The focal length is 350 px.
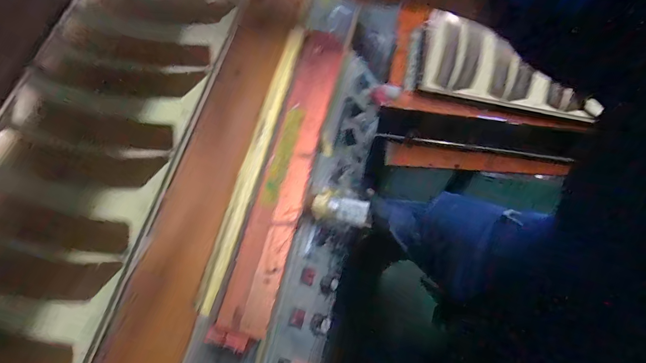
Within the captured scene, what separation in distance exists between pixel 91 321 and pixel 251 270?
0.508 feet

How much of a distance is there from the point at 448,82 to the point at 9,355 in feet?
3.271

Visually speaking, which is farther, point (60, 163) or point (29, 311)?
point (60, 163)

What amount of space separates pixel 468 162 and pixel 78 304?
3.221 feet

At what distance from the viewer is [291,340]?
48.6 centimetres

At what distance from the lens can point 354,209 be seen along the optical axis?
47.4 cm

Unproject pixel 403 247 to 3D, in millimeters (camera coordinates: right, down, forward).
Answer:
(174, 145, 763)

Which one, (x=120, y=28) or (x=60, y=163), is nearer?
(x=60, y=163)

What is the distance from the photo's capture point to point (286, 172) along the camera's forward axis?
404 mm

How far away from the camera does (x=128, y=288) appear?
1.145 feet

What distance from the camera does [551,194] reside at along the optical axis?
101.9 centimetres

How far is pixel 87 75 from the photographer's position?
45.8 centimetres

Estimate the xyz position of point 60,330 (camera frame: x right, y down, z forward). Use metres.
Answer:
(-0.249, 0.142, 0.332)

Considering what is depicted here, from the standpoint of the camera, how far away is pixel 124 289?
348mm

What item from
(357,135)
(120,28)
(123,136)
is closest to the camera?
(123,136)

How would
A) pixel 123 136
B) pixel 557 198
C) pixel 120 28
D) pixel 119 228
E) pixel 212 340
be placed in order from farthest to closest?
pixel 557 198
pixel 120 28
pixel 123 136
pixel 119 228
pixel 212 340

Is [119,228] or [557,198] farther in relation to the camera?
[557,198]

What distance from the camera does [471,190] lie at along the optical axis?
108.3 cm

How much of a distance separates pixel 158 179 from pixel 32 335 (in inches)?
7.31

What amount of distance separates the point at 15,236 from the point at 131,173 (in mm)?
133

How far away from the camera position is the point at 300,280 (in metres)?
0.507

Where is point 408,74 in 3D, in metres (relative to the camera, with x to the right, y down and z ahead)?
(0.224, -0.283, 0.929)

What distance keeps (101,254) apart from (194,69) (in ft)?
0.813
